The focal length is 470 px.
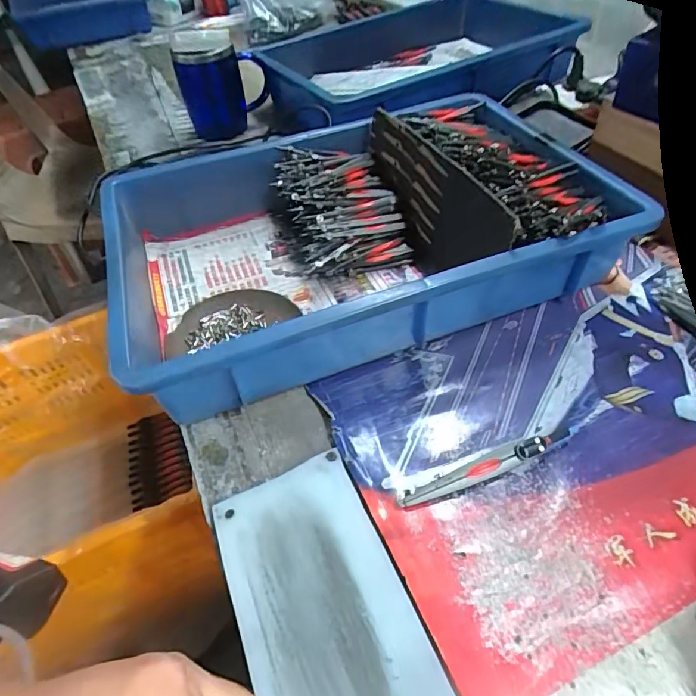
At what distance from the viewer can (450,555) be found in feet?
0.945

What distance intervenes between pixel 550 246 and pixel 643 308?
131mm

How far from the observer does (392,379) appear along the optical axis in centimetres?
38.2

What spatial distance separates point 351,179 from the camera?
48.9 cm

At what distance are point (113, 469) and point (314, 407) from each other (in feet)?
1.859

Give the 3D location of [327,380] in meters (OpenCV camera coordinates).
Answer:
(-0.017, 0.026, 0.381)

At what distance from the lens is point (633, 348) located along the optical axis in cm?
38.9

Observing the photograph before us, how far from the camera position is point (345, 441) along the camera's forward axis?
1.122 ft

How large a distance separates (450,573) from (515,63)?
67.5 cm

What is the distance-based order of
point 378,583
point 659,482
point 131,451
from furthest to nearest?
1. point 131,451
2. point 659,482
3. point 378,583

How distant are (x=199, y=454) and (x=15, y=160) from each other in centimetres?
136.5

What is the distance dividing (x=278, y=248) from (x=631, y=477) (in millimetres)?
376

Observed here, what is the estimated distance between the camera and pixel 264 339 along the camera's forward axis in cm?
31.1

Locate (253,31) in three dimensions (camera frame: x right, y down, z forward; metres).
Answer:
(-0.206, -0.690, 1.023)

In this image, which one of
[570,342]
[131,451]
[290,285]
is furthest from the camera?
[131,451]

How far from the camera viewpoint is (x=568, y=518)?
300mm

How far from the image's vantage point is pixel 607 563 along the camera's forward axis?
0.281 metres

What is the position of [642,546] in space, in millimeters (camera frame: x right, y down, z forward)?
(179, 121, 286)

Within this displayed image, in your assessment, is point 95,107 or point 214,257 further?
point 95,107

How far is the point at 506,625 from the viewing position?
262 mm

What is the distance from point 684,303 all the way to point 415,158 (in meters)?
0.275

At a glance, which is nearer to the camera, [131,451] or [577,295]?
[577,295]

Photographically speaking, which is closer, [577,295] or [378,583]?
[378,583]
